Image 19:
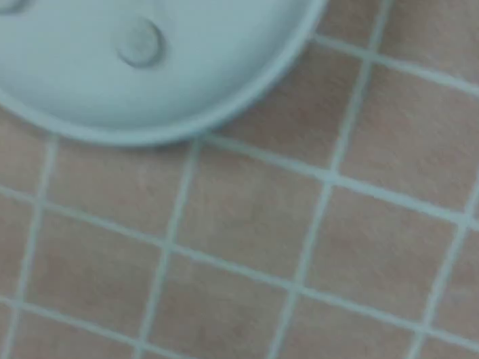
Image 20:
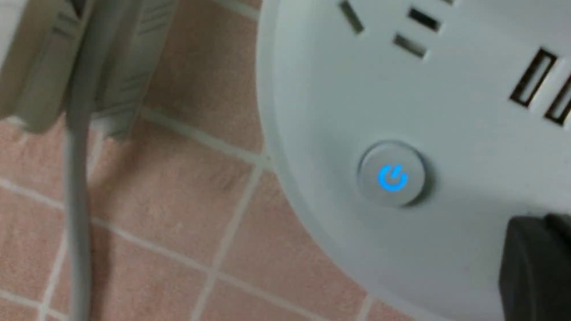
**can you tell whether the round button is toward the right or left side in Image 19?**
Left

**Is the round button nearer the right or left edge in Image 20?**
Right

